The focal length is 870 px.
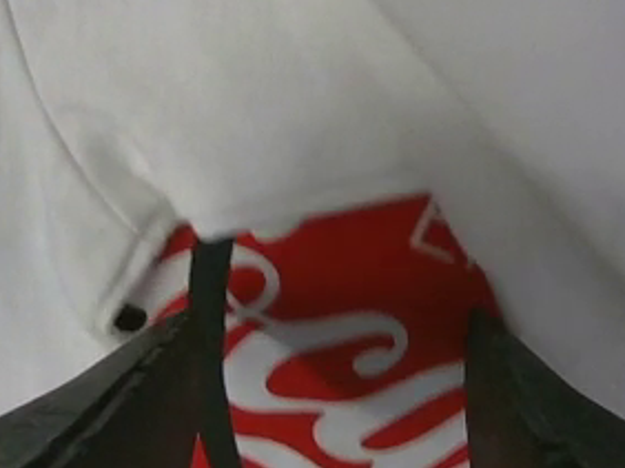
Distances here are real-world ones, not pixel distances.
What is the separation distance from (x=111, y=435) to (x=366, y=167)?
0.06 m

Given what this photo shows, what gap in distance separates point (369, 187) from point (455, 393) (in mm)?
42

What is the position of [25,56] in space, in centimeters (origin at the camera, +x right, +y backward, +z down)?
(-4.8, -14.8, -3.0)

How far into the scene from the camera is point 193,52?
5.52 inches

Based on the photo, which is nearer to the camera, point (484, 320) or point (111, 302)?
point (484, 320)

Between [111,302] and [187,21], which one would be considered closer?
[187,21]

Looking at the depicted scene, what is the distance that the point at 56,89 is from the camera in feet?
0.49

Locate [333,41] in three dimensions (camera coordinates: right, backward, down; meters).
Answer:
(0.003, -0.134, -0.030)

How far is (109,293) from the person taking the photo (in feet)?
0.55

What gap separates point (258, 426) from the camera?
0.562 feet

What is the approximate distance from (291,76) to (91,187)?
4.4cm

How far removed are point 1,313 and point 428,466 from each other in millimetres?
89

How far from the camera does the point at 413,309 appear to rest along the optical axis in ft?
0.50

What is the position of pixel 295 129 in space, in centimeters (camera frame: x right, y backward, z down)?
(-0.3, -14.2, -1.7)

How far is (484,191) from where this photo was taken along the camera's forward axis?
5.45 inches

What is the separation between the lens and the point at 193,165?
0.490 ft

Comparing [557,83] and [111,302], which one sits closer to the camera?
[557,83]

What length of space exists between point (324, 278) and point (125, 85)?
4.7 cm

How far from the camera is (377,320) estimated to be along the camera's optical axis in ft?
0.50

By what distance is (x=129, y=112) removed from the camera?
0.486 ft
